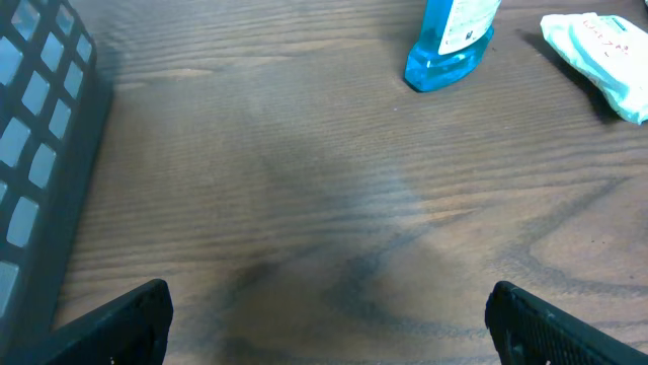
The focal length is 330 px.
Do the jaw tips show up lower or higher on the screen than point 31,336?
higher
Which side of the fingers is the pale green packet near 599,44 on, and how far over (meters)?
right 0.207
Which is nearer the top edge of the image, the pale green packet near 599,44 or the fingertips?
the pale green packet near 599,44
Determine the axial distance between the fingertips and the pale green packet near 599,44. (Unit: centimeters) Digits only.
19.7
